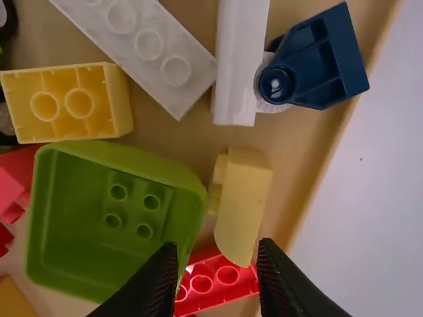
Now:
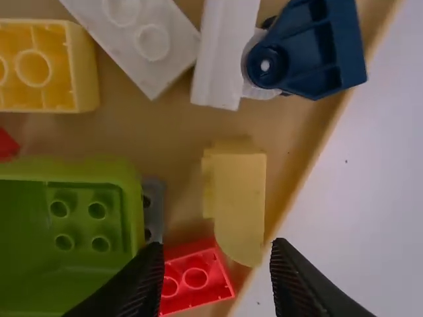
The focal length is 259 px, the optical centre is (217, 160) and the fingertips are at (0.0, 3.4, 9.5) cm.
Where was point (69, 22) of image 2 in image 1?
[106, 64]
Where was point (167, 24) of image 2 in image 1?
[187, 53]
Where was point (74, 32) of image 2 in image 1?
[111, 71]
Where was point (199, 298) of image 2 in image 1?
[232, 294]
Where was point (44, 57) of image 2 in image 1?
[87, 93]
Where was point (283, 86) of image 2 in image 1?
[292, 100]
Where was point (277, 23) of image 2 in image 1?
[283, 46]
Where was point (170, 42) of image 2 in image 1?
[190, 69]
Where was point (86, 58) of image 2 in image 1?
[122, 92]
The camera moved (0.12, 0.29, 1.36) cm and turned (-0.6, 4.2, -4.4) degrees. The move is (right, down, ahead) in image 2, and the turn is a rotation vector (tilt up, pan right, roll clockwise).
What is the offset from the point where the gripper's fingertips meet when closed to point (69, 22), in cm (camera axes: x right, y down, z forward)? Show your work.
In image 1: (106, 64)
Lens distortion: small
Without the rotation = (106, 64) rotated by (0.6, -4.2, 4.4) degrees = (90, 48)
Disparity in y = 48 − 22 = 26 px
Pixels from centre = 48 − 160 = -112 px
Depth = (focal length × move down − pixels from centre × move ahead) ÷ disparity = (259 × 0.29 − (-112) × 1.36) ÷ 26 = (75.11 − (-152.32)) ÷ 26 = 227.43 ÷ 26 = 8.7 cm
Right of the camera = (x − centre x) × depth ÷ focal length = (69 − 217) × 8.7 ÷ 259 = -5.0 cm
Down from the camera = (y − centre y) × depth ÷ focal length = (22 − 160) × 8.7 ÷ 259 = -4.6 cm
Offset = (right, down, depth) − fingertips = (-5.0, -4.6, 8.7) − (0.0, 3.4, 9.5) = (-5.0, -8.0, -0.8) cm
Would the fingertips close on that exact spot? no
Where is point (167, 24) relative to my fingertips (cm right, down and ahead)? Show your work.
In image 1: (187, 53)
Lens distortion: small
Without the rotation = (187, 53) rotated by (0.6, -4.2, 4.4) degrees = (176, 46)
Disparity in y = 46 − 24 = 22 px
Pixels from centre = 46 − 160 = -114 px
Depth = (focal length × move down − pixels from centre × move ahead) ÷ disparity = (259 × 0.29 − (-114) × 1.36) ÷ 22 = (75.11 − (-155.04)) ÷ 22 = 230.15 ÷ 22 = 10.5 cm
Right of the camera = (x − centre x) × depth ÷ focal length = (167 − 217) × 10.5 ÷ 259 = -2.0 cm
Down from the camera = (y − centre y) × depth ÷ focal length = (24 − 160) × 10.5 ÷ 259 = -5.5 cm
Offset = (right, down, depth) − fingertips = (-2.0, -5.5, 10.5) − (0.0, 3.4, 9.5) = (-2.0, -8.9, 1.0) cm
Would the fingertips close on that exact spot? no
